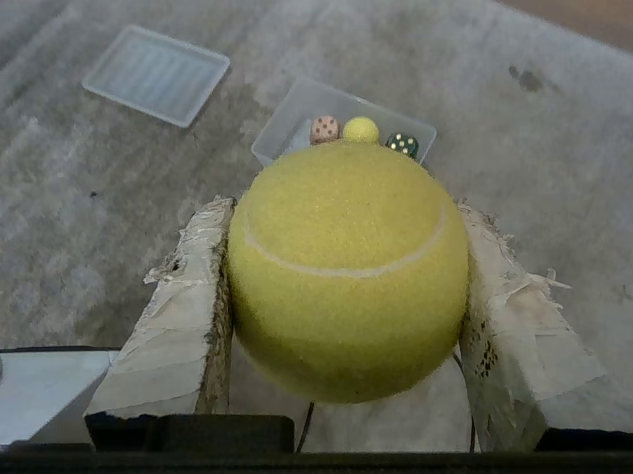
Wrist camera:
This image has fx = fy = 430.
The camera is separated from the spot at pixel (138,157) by 79.5 centimetres.
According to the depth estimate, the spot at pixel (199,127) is 81.1 centimetres from the camera.
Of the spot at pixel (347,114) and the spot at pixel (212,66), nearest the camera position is the spot at pixel (347,114).
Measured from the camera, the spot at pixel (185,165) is 78.3 centimetres away.
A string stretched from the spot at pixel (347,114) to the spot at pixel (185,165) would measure 31.2 centimetres.
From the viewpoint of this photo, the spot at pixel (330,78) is 83.4 centimetres away.
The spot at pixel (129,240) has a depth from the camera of 73.8 centimetres.
